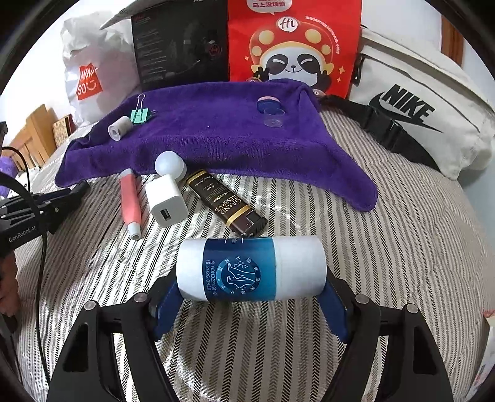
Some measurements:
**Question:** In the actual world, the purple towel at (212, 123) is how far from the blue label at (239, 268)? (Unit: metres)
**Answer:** The purple towel at (212, 123) and the blue label at (239, 268) are 0.211 metres apart.

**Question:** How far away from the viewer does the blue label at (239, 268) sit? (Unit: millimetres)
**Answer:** Measured from the camera, the blue label at (239, 268) is 85 millimetres away.

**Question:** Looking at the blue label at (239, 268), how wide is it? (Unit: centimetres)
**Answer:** Width-wise, the blue label at (239, 268) comes in at 3.4 centimetres.

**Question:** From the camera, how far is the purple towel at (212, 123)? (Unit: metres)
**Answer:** The range from the camera to the purple towel at (212, 123) is 0.233 metres.

